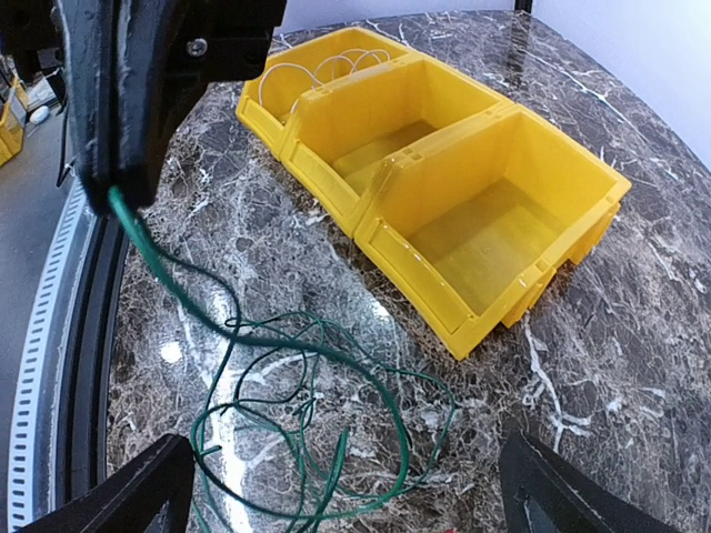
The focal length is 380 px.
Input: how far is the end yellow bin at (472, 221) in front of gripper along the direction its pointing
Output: 23.5 cm.
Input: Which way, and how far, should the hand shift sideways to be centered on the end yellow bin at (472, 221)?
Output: Right: 10.7 cm.
